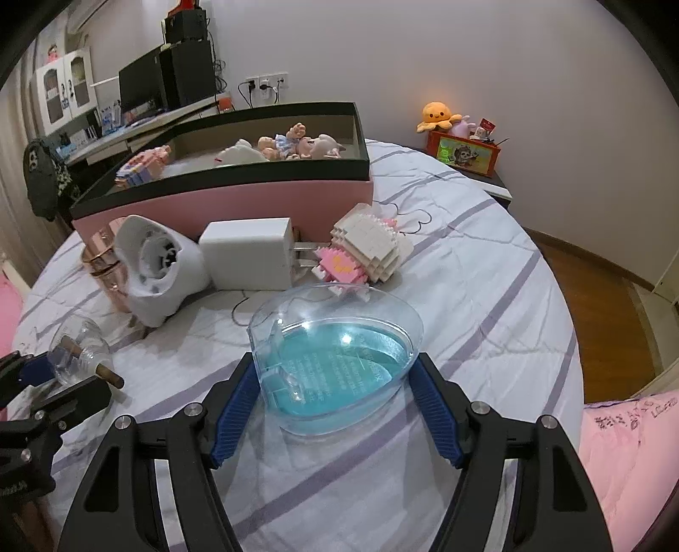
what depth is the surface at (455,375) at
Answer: roughly 4.4 in
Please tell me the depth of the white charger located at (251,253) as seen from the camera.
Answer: roughly 5.2 in
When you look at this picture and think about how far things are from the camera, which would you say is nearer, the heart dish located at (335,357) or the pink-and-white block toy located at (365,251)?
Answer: the heart dish
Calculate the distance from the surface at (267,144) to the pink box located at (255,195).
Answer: roughly 4.0 in
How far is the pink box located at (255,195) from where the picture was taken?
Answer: roughly 6.0 in
